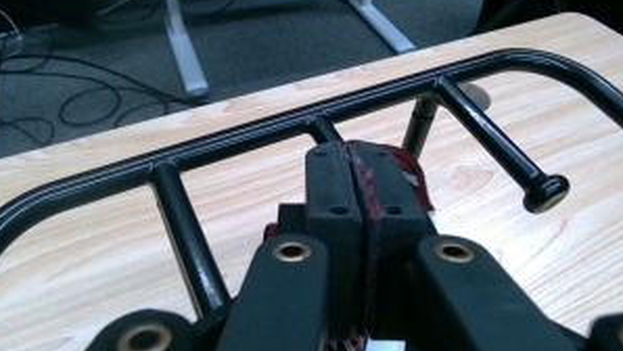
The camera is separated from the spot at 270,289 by 0.2 feet.
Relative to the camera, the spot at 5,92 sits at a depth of 4.4 feet.
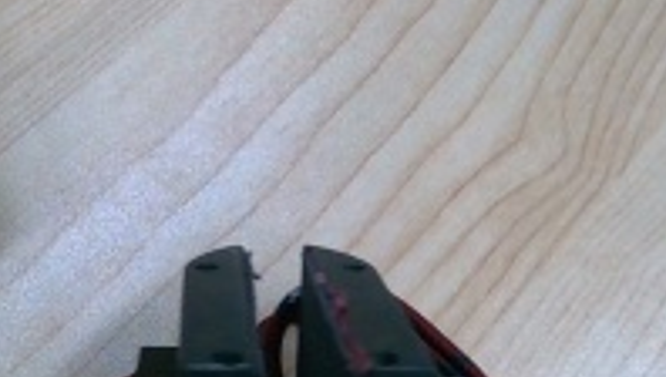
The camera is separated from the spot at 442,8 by 0.5 feet.
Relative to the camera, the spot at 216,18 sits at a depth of 0.5 feet.
